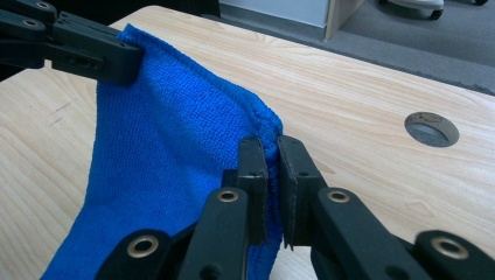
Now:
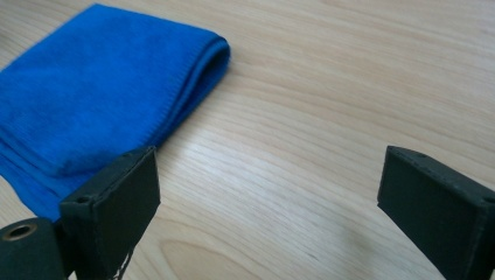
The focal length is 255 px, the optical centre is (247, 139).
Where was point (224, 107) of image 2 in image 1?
out of view
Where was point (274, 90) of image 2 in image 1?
out of view
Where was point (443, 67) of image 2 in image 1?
out of view
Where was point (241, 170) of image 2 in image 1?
out of view
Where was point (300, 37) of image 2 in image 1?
out of view
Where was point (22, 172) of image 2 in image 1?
out of view
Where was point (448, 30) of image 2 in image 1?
out of view
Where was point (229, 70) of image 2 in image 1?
out of view
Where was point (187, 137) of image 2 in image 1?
out of view
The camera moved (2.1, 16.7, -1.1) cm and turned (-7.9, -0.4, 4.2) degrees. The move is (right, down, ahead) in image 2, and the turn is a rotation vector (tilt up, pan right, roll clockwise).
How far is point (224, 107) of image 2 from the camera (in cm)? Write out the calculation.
Match in image 1: out of view, so can't triangulate
Depth ≈ 17.1 cm
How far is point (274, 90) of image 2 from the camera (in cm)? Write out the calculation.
Match in image 1: out of view, so can't triangulate
Depth ≈ 17.3 cm
